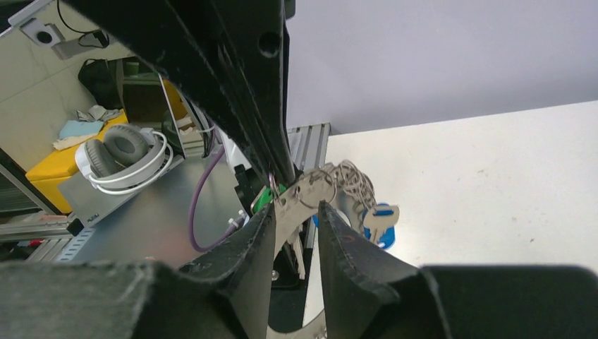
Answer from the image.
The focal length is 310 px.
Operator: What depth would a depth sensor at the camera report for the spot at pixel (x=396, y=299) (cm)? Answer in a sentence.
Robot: In camera coordinates, the spot at pixel (x=396, y=299) has a depth of 4.0cm.
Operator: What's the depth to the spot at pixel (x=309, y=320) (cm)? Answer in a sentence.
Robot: The camera is separated from the spot at pixel (x=309, y=320) by 35.9cm.
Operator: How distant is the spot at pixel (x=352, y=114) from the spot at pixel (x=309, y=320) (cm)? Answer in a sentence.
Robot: Going straight from the spot at pixel (x=309, y=320) to the spot at pixel (x=352, y=114) covers 45.8cm.
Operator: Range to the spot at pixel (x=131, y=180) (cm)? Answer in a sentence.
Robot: The camera sees the spot at pixel (x=131, y=180) at a depth of 63.6cm.
